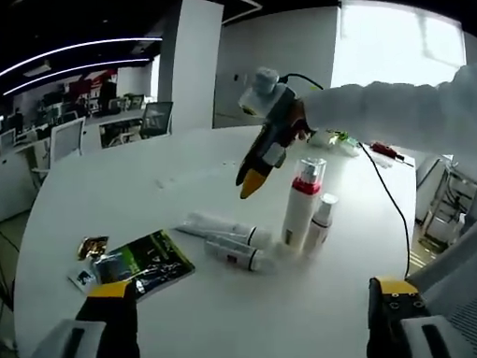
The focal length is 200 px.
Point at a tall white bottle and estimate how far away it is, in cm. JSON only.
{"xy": [305, 191], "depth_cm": 28.2}
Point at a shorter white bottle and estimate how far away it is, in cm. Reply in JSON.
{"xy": [320, 224], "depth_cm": 28.1}
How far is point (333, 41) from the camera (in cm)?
194.0
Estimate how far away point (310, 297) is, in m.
0.253
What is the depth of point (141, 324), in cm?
18.0
